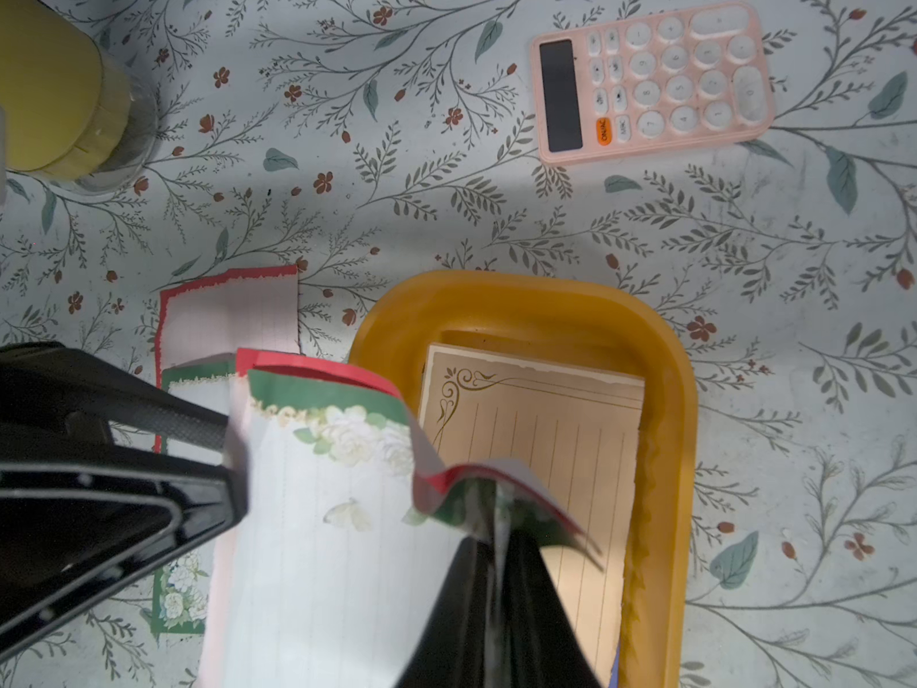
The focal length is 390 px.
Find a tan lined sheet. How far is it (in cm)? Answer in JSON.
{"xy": [564, 429], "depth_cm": 22.3}
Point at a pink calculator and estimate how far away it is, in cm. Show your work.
Pixel: (651, 77)
Edges: (535, 103), (767, 66)
Apparent size = sqrt((767 - 535)**2 + (103 - 66)**2) = 235 px
Physical size ~ 14.3 cm
Depth = focal length * physical size / apparent size = 390 * 14.3 / 235 = 23.7 cm
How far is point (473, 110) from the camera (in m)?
0.278
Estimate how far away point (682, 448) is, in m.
0.163
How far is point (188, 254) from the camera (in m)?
0.307
